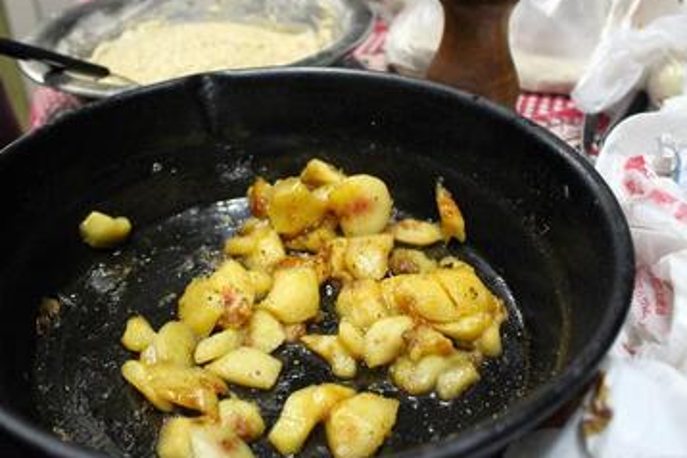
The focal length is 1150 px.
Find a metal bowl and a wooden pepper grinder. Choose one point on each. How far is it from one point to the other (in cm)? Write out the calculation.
Metal bowl: at (200, 8), depth: about 106.8 cm
Wooden pepper grinder: at (478, 14), depth: about 76.8 cm
Offset across the image: about 21.6 cm
Depth offset = 106.8 - 76.8 = 30.0 cm
Distance = sqrt(offset across the image^2 + depth offset^2) = sqrt(21.6^2 + 30.0^2) = 37.0 cm
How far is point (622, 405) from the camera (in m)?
0.579
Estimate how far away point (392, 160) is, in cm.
77.7
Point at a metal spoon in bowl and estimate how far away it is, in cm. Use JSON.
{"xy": [31, 52], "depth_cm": 79.7}
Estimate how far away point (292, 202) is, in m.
0.741
